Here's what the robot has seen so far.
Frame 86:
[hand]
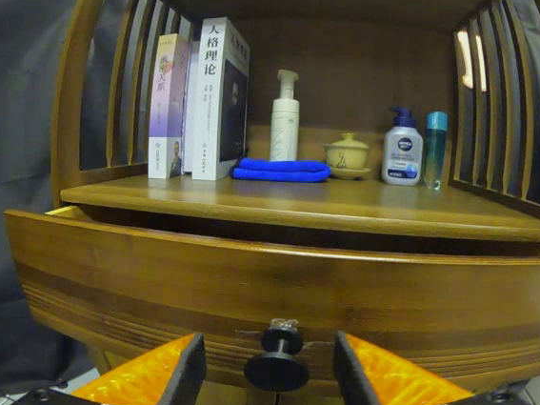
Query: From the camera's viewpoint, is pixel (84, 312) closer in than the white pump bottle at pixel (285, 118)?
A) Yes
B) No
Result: A) Yes
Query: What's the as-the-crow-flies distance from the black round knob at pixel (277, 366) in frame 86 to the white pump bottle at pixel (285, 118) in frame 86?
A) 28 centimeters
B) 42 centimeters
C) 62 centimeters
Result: B) 42 centimeters
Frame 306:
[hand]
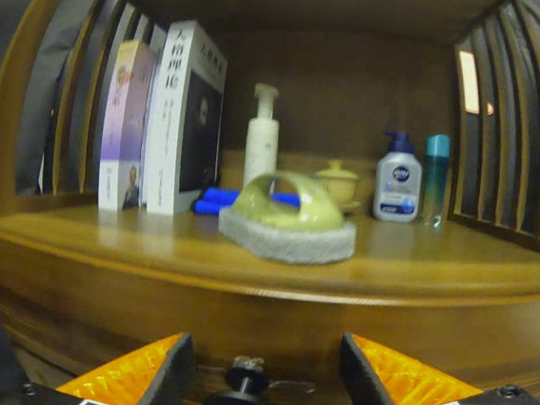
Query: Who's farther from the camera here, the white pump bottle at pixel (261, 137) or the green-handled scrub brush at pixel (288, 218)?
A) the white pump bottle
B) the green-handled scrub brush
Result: A) the white pump bottle
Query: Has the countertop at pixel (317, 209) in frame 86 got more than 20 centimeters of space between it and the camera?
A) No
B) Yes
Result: B) Yes
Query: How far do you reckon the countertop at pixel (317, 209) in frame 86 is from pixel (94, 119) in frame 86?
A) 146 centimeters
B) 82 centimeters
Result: B) 82 centimeters
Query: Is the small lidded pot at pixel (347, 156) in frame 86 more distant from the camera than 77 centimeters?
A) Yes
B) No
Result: B) No
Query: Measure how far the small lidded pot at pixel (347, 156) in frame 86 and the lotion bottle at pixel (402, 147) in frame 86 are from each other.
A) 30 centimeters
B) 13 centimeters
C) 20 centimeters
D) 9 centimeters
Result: D) 9 centimeters
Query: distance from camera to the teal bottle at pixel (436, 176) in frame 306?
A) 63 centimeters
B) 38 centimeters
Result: B) 38 centimeters
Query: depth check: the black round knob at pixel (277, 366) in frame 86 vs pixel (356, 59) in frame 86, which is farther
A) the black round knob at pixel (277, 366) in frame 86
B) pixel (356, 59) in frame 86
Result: B) pixel (356, 59) in frame 86
